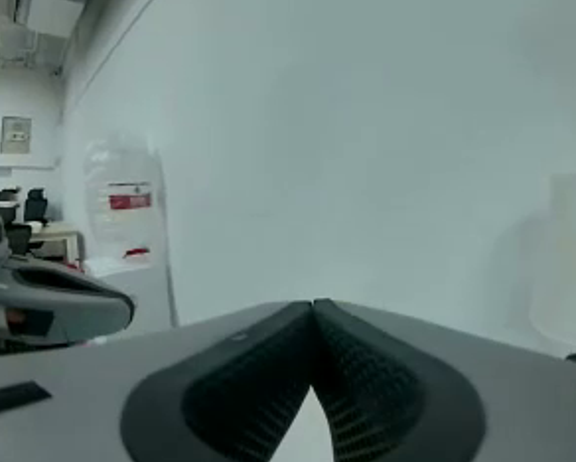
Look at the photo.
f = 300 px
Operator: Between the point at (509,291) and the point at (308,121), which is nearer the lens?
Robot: The point at (509,291)
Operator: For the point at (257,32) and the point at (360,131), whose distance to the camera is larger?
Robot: The point at (257,32)
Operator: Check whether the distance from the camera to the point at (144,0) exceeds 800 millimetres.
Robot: Yes
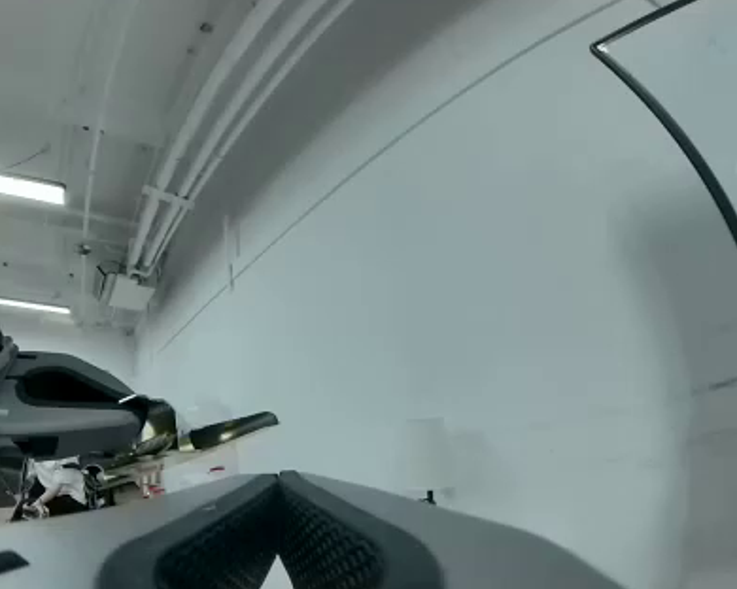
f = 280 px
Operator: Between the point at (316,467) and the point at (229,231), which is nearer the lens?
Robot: The point at (316,467)
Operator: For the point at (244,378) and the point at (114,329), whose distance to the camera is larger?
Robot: The point at (114,329)
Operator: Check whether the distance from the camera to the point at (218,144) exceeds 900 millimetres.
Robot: Yes
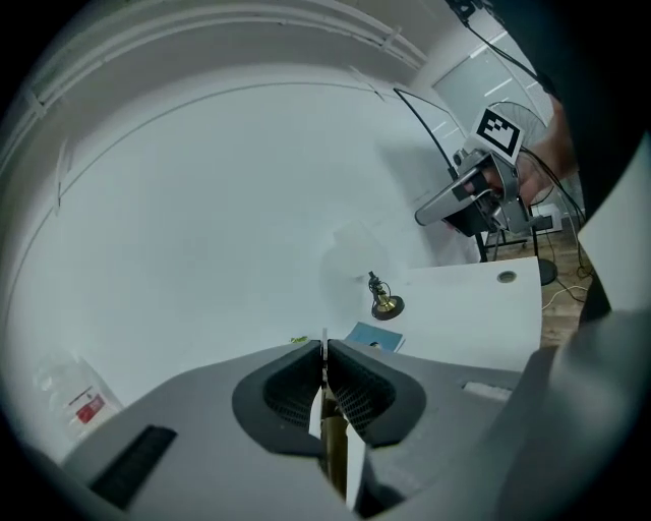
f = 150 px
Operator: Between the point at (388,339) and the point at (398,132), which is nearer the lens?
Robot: The point at (388,339)
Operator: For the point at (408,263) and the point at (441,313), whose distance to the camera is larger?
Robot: The point at (408,263)
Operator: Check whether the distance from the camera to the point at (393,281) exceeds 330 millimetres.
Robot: Yes
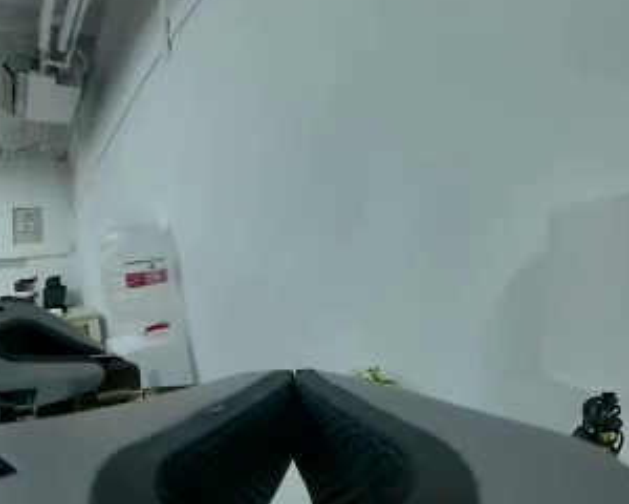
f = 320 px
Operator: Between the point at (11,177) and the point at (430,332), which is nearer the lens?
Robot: The point at (430,332)
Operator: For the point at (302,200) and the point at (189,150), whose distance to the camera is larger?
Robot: The point at (189,150)
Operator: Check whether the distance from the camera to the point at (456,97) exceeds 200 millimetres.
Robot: Yes
